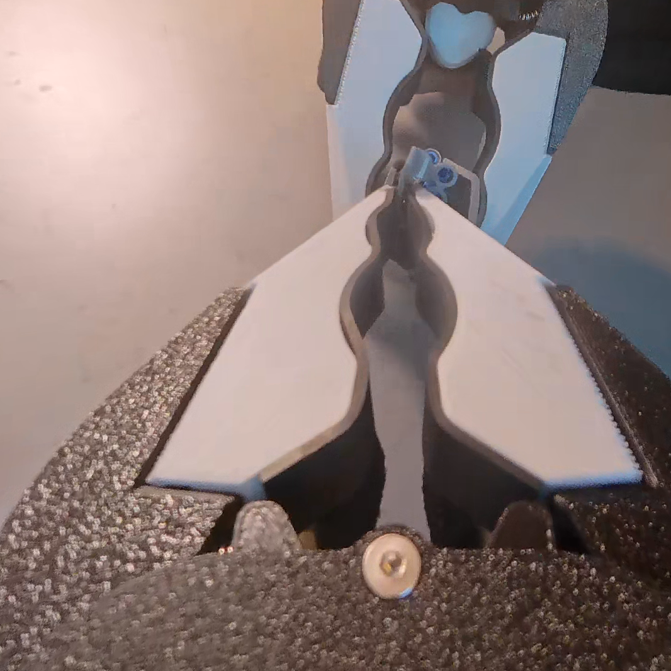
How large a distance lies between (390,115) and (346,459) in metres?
0.141

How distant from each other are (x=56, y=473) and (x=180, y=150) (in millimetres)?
181

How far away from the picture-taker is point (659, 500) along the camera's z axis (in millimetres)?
62

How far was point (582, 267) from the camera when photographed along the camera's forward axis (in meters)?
0.226

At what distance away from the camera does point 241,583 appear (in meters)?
0.058

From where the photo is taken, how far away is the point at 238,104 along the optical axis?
239mm

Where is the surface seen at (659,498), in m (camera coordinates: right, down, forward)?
(0.040, 0.020, 0.062)

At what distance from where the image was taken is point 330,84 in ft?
0.548

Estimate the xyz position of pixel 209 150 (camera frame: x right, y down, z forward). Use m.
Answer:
(-0.056, -0.085, 0.226)

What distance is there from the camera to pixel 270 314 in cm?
9.3

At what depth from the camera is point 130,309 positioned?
7.63 inches

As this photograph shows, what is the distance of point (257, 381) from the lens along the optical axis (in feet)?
0.270

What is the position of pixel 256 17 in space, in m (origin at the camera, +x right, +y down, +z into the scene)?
(-0.045, -0.182, 0.268)

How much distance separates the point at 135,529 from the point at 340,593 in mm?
27

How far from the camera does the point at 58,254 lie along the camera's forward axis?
7.81 inches
